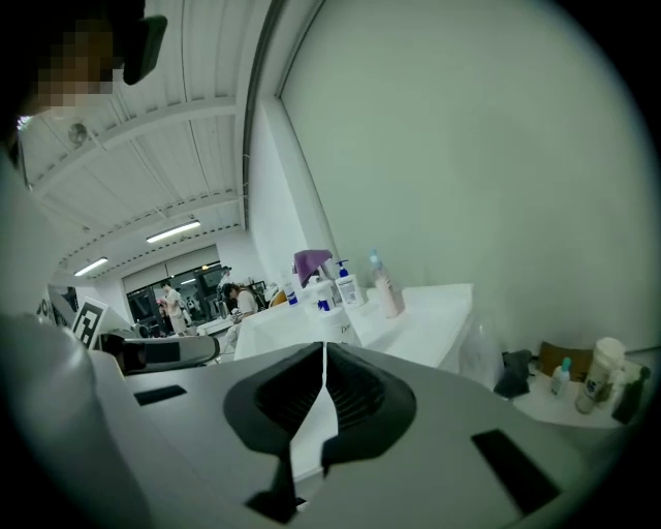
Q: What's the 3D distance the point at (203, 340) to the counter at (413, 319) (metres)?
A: Approximately 0.414 m.
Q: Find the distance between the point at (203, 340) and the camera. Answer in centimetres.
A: Approximately 12.9 cm.
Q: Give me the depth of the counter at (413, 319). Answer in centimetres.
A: Approximately 35.2 cm.
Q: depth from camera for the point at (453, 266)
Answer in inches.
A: Approximately 17.8 in.
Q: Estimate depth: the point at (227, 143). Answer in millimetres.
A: Approximately 1518 mm.
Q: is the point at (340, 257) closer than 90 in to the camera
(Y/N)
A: Y.
